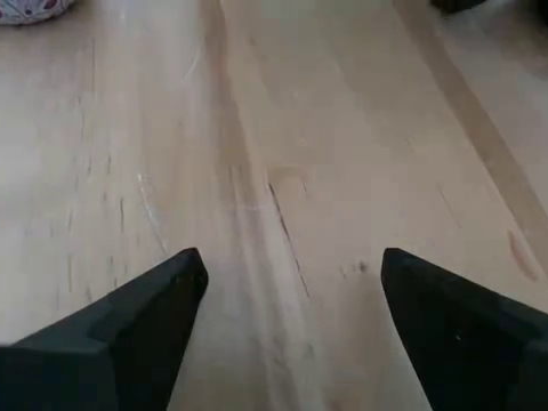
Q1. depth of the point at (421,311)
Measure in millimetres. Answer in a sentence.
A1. The point at (421,311) lies at roughly 88 millimetres from the camera.

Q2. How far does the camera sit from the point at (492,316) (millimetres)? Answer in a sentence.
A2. The depth of the point at (492,316) is 69 millimetres.

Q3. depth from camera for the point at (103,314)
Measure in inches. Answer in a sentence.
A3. The z-distance from the camera to the point at (103,314) is 2.6 inches.

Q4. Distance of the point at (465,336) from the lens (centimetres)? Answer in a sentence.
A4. The z-distance from the camera to the point at (465,336) is 7.4 centimetres.

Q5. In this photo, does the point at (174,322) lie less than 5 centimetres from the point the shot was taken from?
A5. no

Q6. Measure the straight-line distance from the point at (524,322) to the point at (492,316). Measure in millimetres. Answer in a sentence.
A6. The real-world distance between the point at (524,322) and the point at (492,316) is approximately 5 millimetres.

